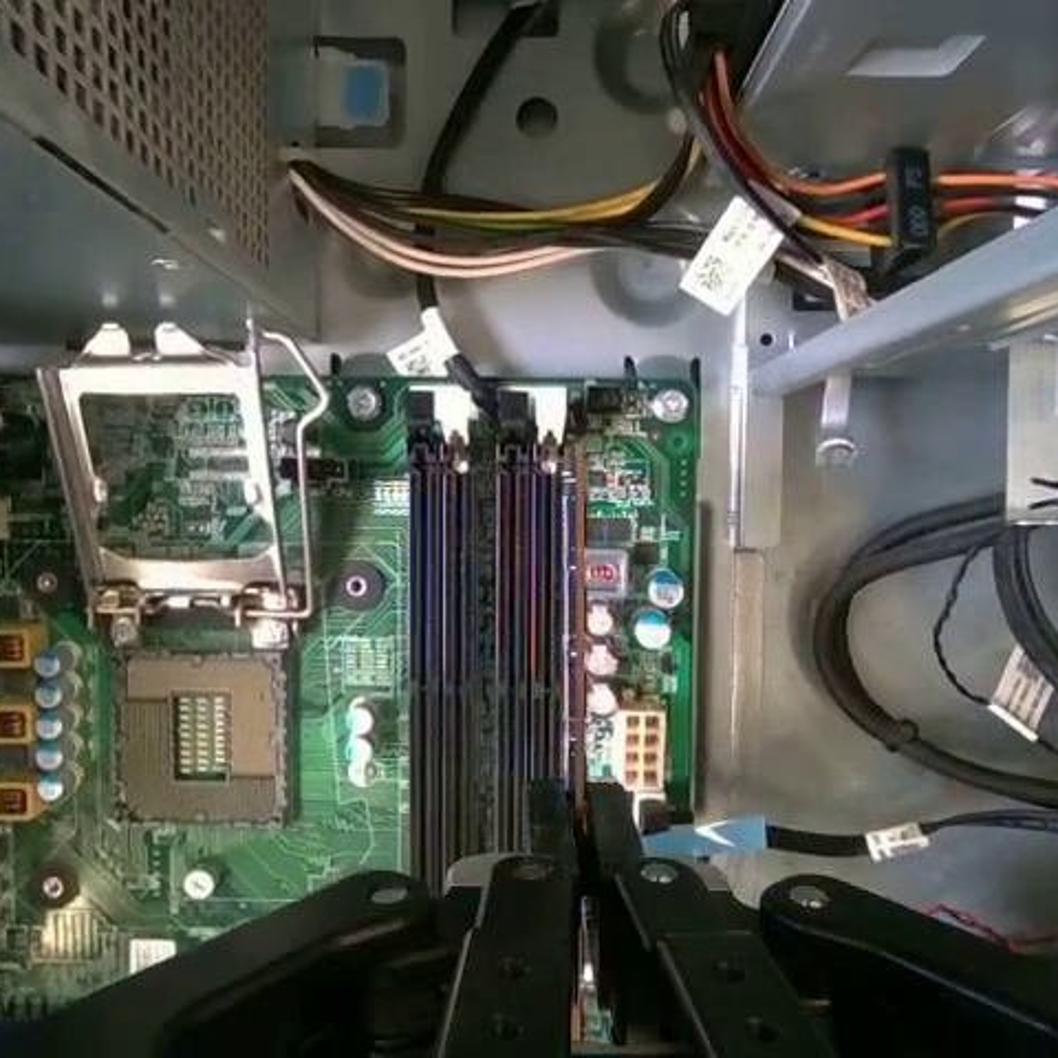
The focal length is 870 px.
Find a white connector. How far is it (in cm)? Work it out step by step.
Position in the image: (640, 743)
Edges: (640, 710), (640, 796)
Span in the image = 796 - 710 = 86 px
True span ≈ 2.0 cm
Distance = focal length * true span / span in the image = 870 * 2.0 / 86 = 20.2 cm
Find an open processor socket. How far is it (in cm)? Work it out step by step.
Position in the image: (203, 726)
Edges: (122, 738), (285, 738)
Span in the image = 285 - 122 = 163 px
True span ≈ 3.9 cm
Distance = focal length * true span / span in the image = 870 * 3.9 / 163 = 20.8 cm
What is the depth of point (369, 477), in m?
0.21
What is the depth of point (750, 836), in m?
0.20
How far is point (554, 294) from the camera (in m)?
0.21
